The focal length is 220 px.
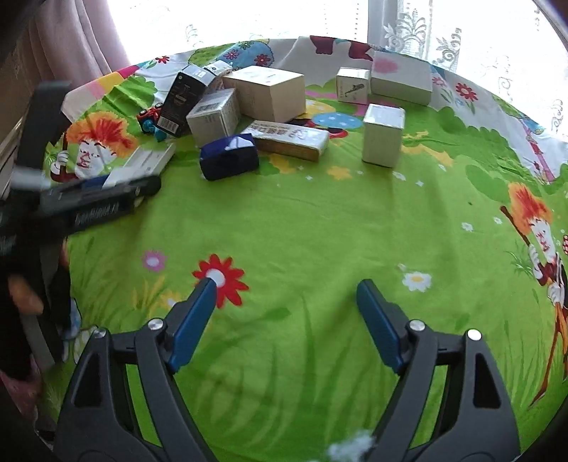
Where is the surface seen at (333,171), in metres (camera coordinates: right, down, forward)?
(0.039, -0.041, 0.176)

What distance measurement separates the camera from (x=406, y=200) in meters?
0.15

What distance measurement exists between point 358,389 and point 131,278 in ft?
0.56

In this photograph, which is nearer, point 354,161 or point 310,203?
point 310,203

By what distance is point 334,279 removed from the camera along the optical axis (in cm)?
12.4

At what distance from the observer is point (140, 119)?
0.766 feet

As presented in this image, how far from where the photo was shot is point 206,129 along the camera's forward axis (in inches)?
7.65

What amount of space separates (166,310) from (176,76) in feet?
0.73

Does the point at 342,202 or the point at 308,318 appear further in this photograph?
the point at 342,202

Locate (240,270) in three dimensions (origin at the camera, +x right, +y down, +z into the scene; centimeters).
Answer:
(-2.9, 3.1, 13.3)

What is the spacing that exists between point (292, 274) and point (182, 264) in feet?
0.25

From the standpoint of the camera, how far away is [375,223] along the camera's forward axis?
144 mm

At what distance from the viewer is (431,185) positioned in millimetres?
159

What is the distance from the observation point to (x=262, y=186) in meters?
0.17

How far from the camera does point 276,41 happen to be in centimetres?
27.7

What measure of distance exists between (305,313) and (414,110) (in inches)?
11.02

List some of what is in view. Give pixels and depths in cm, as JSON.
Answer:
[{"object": "cardboard boxes", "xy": [269, 92], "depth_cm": 18.8}]

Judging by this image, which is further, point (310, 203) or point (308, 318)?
point (310, 203)
